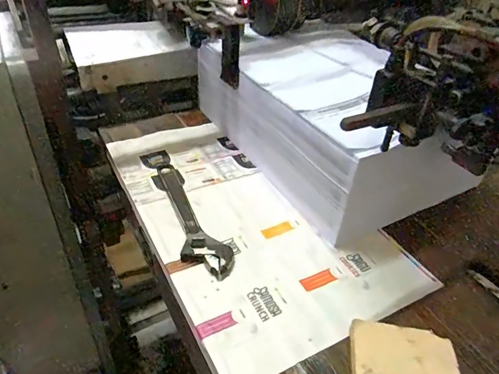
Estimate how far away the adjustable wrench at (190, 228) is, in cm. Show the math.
Opposite edges: (152, 176), (223, 278)
True size across the view: about 17.6 cm
Size in the image = sqrt((223 - 152)^2 + (278 - 176)^2) = 124 px
Focal length: about 390 px
Distance = focal length * true size / size in the image = 390 * 17.6 / 124 = 55.4 cm
